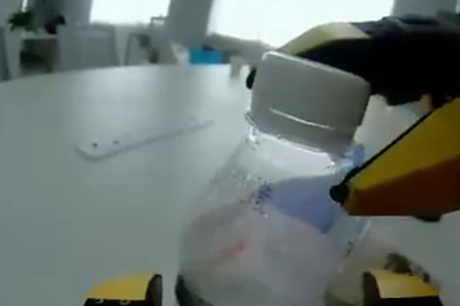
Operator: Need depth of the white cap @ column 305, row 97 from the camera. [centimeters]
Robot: It's 7.1 centimeters away.
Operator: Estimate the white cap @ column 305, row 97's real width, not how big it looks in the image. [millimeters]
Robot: It's about 22 millimeters across.
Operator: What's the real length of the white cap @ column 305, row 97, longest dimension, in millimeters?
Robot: Approximately 32 millimeters.
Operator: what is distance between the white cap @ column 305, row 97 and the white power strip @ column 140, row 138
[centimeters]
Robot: 41.1 centimeters or so.
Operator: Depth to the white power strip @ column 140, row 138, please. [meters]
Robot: 0.433 meters.
